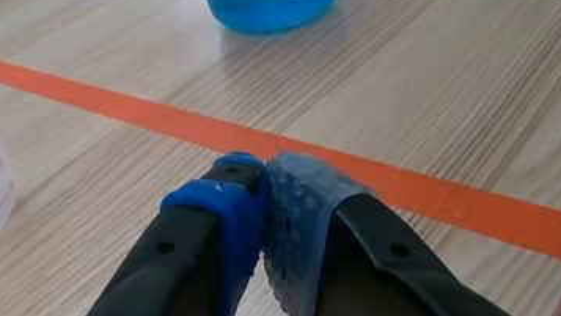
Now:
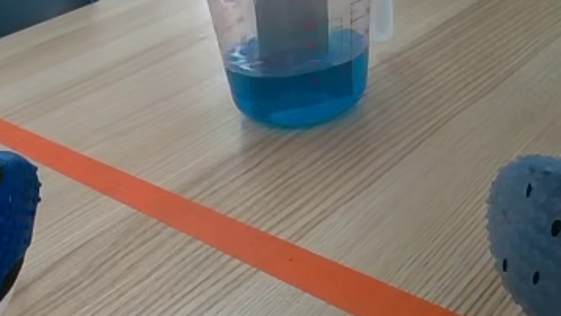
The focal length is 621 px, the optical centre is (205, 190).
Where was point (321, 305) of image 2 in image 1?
hidden
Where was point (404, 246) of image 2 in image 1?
[384, 125]
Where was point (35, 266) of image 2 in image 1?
[32, 182]
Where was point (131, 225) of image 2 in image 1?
[120, 136]
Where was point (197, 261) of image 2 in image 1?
[186, 160]
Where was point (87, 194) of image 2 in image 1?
[75, 113]
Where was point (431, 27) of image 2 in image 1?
out of view
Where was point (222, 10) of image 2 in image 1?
out of view
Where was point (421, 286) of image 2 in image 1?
[401, 158]
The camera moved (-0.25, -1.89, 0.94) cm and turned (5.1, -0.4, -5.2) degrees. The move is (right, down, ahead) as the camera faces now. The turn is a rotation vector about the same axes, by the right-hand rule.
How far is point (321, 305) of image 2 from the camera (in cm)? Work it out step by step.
Match in image 1: hidden, so can't triangulate
Estimated depth ≈ 21.7 cm
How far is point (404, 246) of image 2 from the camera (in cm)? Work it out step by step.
Match in image 1: (384, 125)
Lens distortion: small
With the camera's turn undone = (384, 125) rotated by (-5.1, 0.4, 5.2) degrees = (391, 197)
Parallax in y = 197 − 246 = -49 px
Pixels from centre = 197 − 190 = 7 px
Depth = (focal length × move down − pixels from centre × move ahead) / parallax = (621 × (-1.89) − 7 × 0.94) / (-49) = (-1173.69 − 6.58) / (-49) = -1180.27 / (-49) = 24.1 cm
